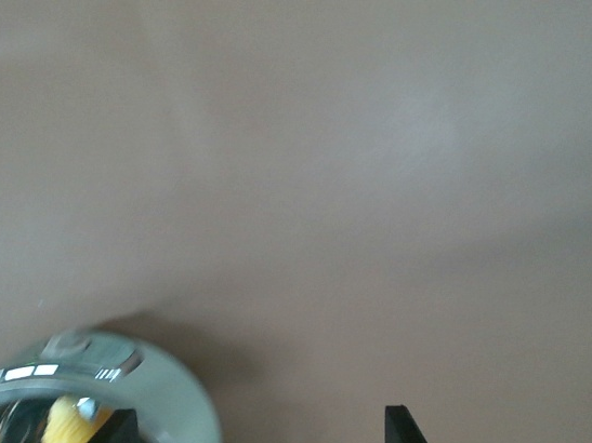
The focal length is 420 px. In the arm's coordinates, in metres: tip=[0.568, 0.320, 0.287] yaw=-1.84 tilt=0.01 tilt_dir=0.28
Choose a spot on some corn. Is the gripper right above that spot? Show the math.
Corn: pixel (61, 428)
Spot straight below the gripper: (279, 287)
Offset right in the image ≈ -0.176 m
Offset up in the image ≈ -0.091 m
Image right, in the arm's axes = (cos(yaw), sin(yaw)) = (cos(-1.84), sin(-1.84)) = (-0.266, -0.964)
Image up, in the arm's axes = (-sin(yaw), cos(yaw)) = (0.964, -0.266)
Move = offset right * image right + offset up * image up = -0.176 * (-0.266, -0.964) + (-0.091) * (0.964, -0.266) = (-0.041, 0.194) m
New position = tip + move = (0.568, 0.320) + (-0.041, 0.194) = (0.527, 0.514) m
Length of the move = sqrt((-0.041)^2 + 0.194^2) = 0.198 m
Lined up (within 0.02 m)? 0.198 >= 0.02, so no
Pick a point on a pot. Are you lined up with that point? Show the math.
Pot: pixel (166, 393)
Spot straight below the gripper: (279, 287)
Offset right in the image ≈ -0.101 m
Offset up in the image ≈ -0.080 m
Image right, in the arm's axes = (cos(yaw), sin(yaw)) = (cos(-1.84), sin(-1.84)) = (-0.266, -0.964)
Image up, in the arm's axes = (-sin(yaw), cos(yaw)) = (0.964, -0.266)
Move = offset right * image right + offset up * image up = -0.101 * (-0.266, -0.964) + (-0.080) * (0.964, -0.266) = (-0.050, 0.119) m
New position = tip + move = (0.568, 0.320) + (-0.050, 0.119) = (0.518, 0.439) m
Length of the move = sqrt((-0.050)^2 + 0.119^2) = 0.129 m
Lined up (within 0.02 m)? 0.129 >= 0.02, so no
